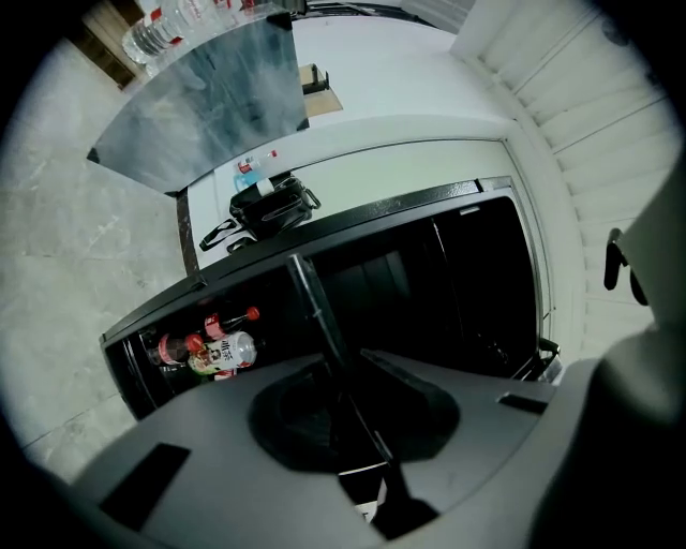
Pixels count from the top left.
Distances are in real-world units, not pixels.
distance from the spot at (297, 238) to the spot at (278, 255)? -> 2.8 centimetres
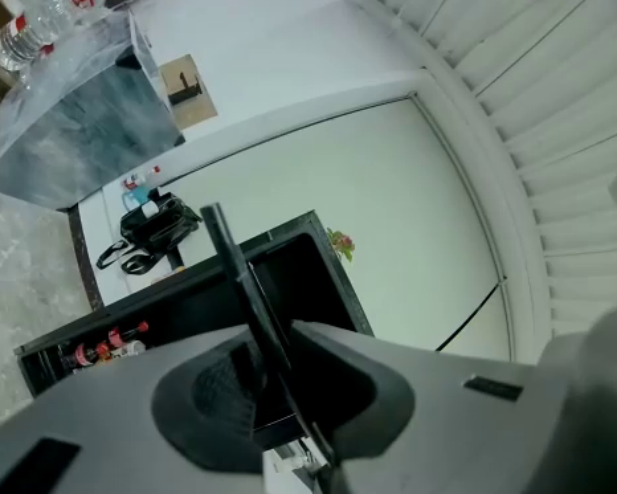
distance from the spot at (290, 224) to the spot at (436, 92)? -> 187.8 centimetres
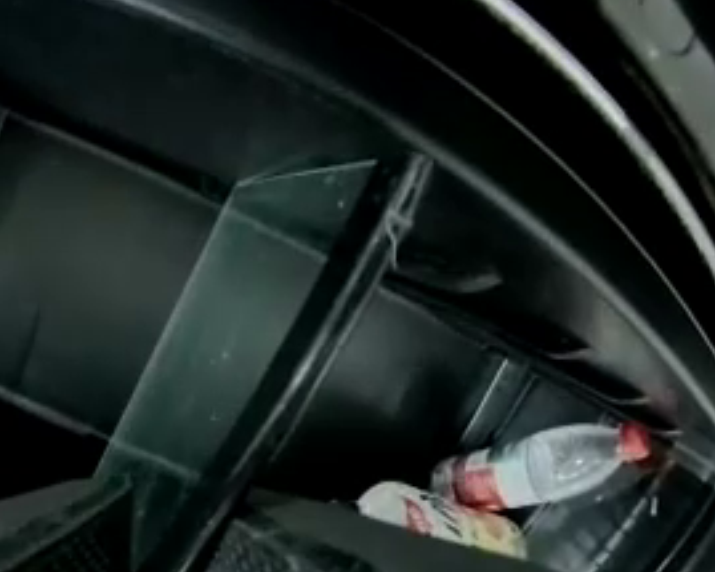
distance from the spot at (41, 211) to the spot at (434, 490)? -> 52.5 centimetres
